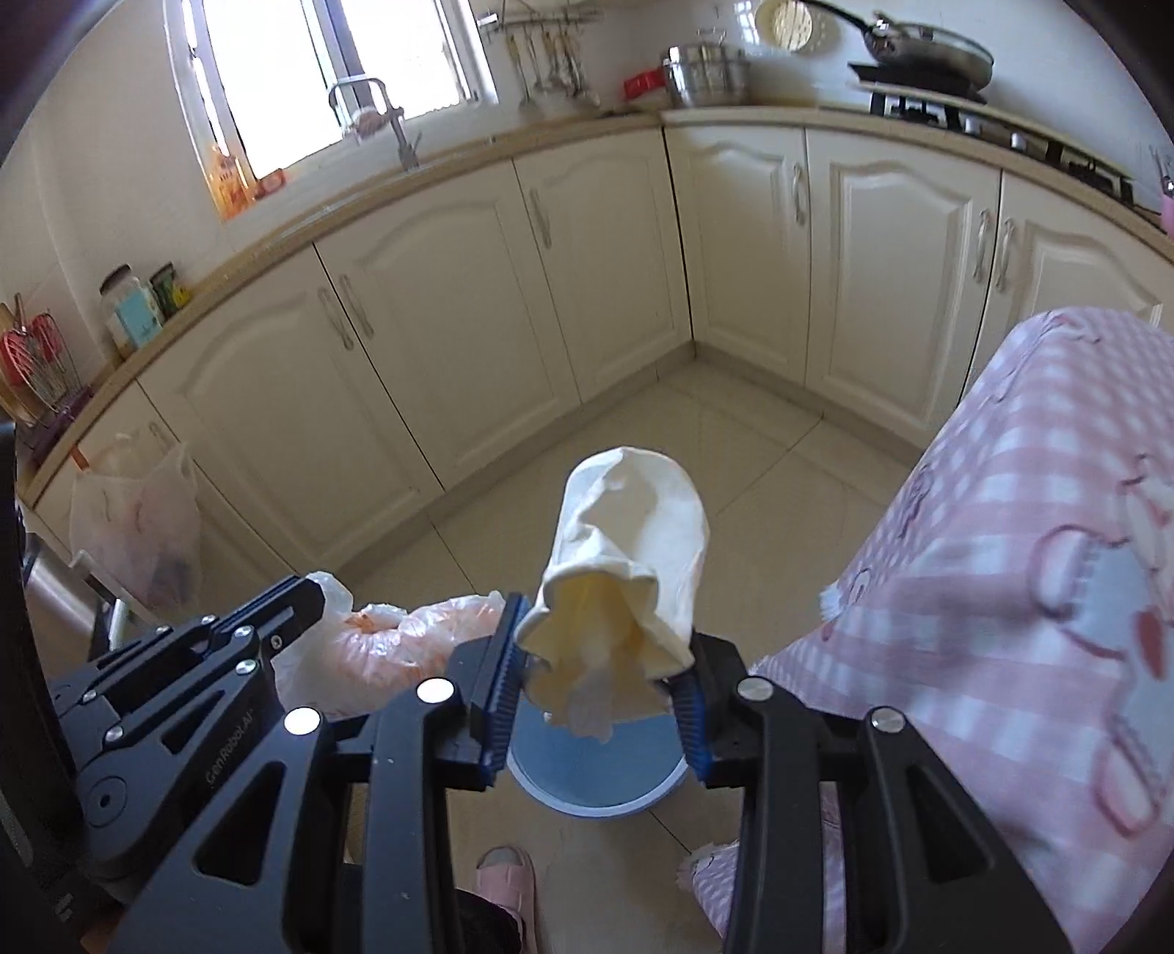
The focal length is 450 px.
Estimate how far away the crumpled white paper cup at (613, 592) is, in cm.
9.2
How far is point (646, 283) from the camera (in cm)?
111.7
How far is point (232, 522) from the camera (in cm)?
75.2
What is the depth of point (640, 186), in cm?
93.6
